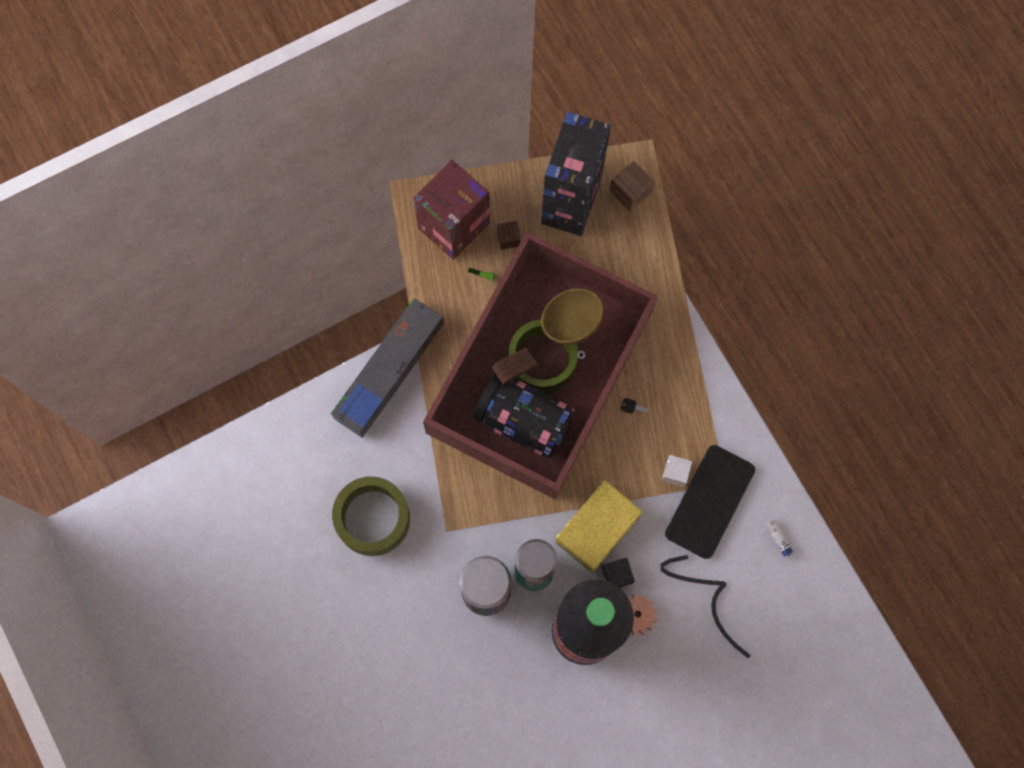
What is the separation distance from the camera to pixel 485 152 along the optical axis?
2397 millimetres

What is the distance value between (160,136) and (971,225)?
1.763 metres

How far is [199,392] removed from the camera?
9.049 ft

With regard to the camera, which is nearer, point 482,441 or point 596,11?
point 482,441

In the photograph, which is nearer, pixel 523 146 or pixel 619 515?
pixel 619 515

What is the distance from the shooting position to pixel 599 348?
1.944 meters

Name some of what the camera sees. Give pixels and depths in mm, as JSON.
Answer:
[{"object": "sponge", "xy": [598, 526], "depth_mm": 1846}, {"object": "cube", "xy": [618, 572], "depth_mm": 1840}]

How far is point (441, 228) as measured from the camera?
1.886m

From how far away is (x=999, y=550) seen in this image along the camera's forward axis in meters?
2.706

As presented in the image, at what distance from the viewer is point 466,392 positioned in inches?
75.86

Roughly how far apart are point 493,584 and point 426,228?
1.701 feet

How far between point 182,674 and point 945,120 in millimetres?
1964

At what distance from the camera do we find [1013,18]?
117.49 inches

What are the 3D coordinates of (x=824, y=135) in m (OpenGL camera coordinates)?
(0.652, 0.519, -2.915)

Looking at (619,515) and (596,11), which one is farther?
(596,11)

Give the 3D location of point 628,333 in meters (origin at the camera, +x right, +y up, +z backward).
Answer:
(0.163, 0.070, -1.949)

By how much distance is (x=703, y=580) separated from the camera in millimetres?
1866

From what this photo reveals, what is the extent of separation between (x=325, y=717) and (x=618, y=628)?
45.9 cm
